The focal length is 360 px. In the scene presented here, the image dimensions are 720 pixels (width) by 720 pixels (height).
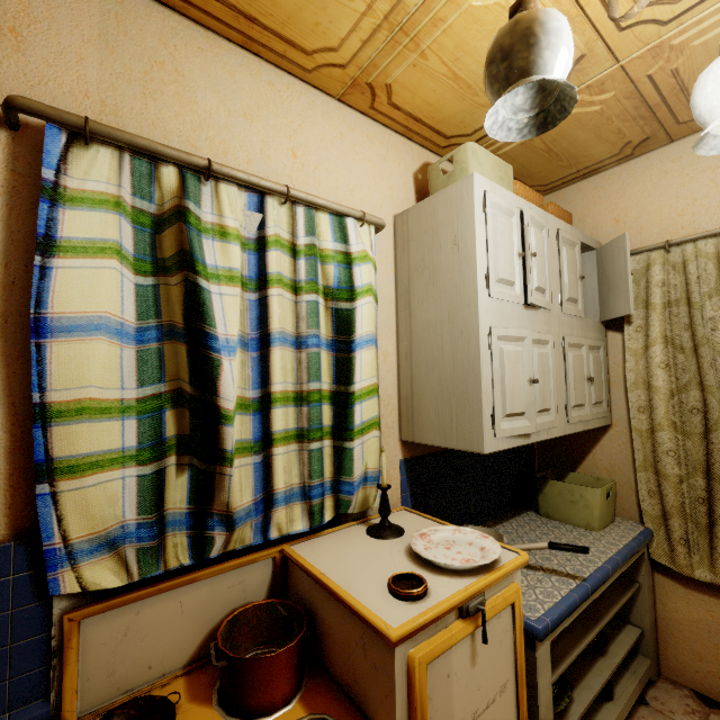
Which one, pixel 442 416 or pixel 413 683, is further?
pixel 442 416

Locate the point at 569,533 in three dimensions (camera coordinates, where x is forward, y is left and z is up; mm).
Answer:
(1910, -1113, -922)

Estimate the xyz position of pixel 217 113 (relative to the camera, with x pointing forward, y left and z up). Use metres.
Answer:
(1.31, 0.52, 0.90)

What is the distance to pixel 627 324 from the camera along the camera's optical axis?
205 centimetres

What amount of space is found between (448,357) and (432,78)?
1.19 meters

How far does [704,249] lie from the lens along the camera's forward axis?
1.79 m

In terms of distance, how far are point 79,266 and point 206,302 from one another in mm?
326

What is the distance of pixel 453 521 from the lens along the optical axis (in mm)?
1955

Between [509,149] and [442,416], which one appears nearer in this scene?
[442,416]

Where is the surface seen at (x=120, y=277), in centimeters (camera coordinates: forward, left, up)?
(104, 69, 24)

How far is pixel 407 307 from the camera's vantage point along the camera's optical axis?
173 centimetres

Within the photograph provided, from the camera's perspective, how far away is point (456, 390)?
1.50 metres

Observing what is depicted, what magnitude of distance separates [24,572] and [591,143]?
9.66ft

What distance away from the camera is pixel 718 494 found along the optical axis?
5.78 feet

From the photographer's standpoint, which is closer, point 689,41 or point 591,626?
point 689,41

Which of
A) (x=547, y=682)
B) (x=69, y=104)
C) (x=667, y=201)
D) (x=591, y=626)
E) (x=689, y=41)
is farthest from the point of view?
(x=667, y=201)

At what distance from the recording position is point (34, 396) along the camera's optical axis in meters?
0.91

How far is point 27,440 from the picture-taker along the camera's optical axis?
951 millimetres

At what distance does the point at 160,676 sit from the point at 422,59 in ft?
7.62

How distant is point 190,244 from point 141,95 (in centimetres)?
53

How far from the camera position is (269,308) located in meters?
1.30

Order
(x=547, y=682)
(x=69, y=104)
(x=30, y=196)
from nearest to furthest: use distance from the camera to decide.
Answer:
(x=30, y=196) → (x=69, y=104) → (x=547, y=682)

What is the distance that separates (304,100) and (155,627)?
198 centimetres
